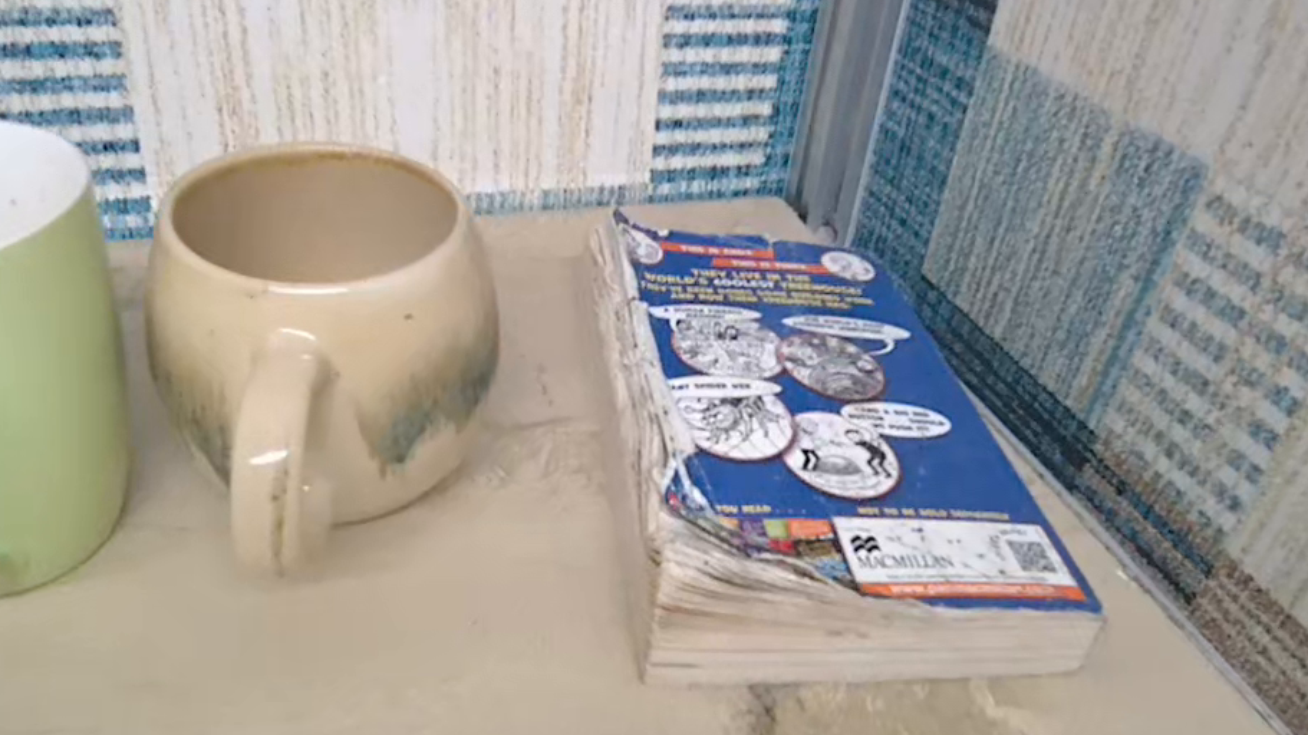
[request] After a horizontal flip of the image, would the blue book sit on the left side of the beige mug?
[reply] yes
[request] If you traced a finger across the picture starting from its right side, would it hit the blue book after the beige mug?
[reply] no
